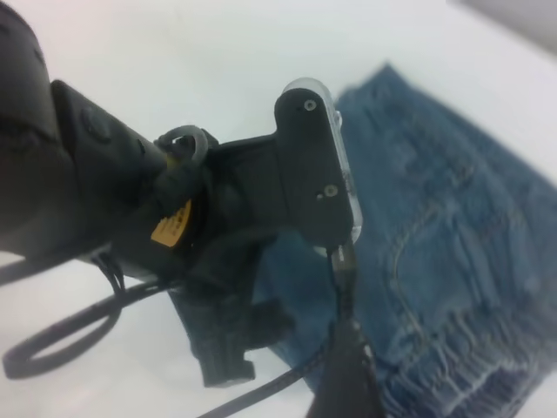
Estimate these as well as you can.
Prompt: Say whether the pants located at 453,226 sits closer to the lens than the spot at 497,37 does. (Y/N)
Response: Y

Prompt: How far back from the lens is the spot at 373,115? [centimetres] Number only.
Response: 45.0

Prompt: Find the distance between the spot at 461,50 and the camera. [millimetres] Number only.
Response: 485

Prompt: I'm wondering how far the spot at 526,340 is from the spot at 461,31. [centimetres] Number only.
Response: 28.7

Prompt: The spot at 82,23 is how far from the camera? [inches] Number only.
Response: 23.8

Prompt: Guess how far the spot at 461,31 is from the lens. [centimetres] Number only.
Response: 49.3

